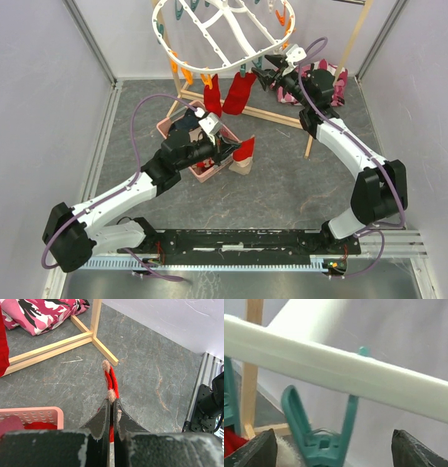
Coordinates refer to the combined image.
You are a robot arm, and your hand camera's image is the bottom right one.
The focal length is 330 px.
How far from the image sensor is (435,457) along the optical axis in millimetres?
105

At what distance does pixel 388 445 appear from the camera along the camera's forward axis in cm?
57.6

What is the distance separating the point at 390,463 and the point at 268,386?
1.139 ft

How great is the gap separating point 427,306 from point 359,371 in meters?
0.390

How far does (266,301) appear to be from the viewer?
0.711 m

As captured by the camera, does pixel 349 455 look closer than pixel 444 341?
No

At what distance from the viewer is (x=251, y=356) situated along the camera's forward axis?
11.6 cm

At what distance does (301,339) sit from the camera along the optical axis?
0.365 ft

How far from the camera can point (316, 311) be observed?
0.421ft

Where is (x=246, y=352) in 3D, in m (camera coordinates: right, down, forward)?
(-0.031, -0.011, 0.116)

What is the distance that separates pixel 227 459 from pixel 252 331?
0.142ft

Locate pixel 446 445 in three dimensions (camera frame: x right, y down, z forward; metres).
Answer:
(0.170, 0.097, 0.498)

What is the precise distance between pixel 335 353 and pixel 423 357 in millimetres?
402

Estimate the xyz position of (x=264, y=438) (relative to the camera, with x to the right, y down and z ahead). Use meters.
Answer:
(-0.028, 0.022, 0.127)

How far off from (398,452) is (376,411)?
44.4cm

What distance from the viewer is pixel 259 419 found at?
2.262 feet

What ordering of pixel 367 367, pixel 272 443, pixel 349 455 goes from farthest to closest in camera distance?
pixel 349 455 → pixel 272 443 → pixel 367 367

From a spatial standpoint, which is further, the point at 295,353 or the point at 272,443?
the point at 272,443

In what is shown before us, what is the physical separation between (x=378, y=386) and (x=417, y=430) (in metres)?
0.440

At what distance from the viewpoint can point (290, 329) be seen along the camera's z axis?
119 mm

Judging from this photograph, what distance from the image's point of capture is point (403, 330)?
0.500 meters

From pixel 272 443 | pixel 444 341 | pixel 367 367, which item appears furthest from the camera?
pixel 444 341
